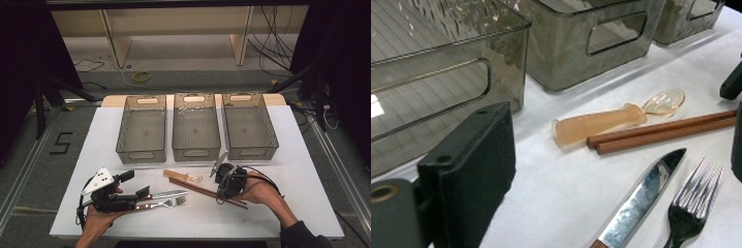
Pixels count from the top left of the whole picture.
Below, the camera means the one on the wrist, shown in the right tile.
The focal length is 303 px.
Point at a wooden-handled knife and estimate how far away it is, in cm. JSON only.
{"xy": [640, 202], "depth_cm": 19.7}
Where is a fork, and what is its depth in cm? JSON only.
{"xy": [691, 198], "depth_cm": 20.9}
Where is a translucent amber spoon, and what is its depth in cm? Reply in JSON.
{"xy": [611, 122], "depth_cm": 24.3}
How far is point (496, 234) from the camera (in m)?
0.17
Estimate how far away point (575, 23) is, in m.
0.23
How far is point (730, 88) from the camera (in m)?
0.30
